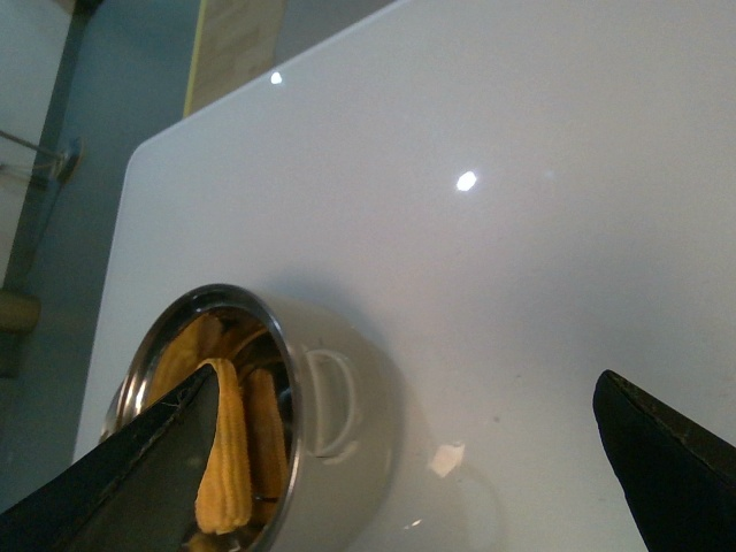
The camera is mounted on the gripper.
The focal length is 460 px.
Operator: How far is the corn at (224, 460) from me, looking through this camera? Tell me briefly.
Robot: The scene depth at the corn at (224, 460) is 36.8 cm.
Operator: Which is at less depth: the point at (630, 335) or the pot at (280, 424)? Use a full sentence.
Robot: From the camera's viewpoint, the closer of the point at (630, 335) and the pot at (280, 424) is the point at (630, 335).
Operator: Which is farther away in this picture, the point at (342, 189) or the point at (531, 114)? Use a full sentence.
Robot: Out of the point at (342, 189) and the point at (531, 114), the one further from the camera is the point at (342, 189).
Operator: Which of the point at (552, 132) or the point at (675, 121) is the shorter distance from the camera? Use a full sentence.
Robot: Depth-wise, of the point at (552, 132) and the point at (675, 121), the nearer is the point at (675, 121).
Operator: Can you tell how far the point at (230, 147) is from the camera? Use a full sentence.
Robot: Measured from the camera, the point at (230, 147) is 67.3 cm away.
